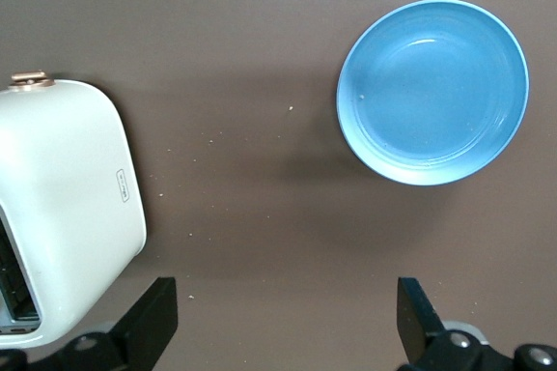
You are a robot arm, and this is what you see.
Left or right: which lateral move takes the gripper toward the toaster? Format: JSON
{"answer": "left"}
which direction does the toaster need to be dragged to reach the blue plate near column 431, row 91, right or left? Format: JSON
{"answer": "right"}
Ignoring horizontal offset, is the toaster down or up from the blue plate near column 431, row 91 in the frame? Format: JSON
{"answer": "down"}
